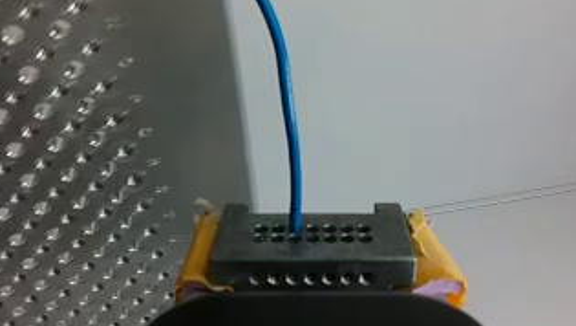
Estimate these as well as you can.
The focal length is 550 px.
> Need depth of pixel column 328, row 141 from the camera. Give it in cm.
118.4cm
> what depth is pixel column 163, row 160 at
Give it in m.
0.297m
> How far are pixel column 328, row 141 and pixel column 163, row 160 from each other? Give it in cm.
90.1cm
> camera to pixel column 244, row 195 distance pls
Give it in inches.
12.7in
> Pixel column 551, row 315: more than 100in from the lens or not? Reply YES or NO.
NO
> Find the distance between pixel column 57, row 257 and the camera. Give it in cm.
32.8cm
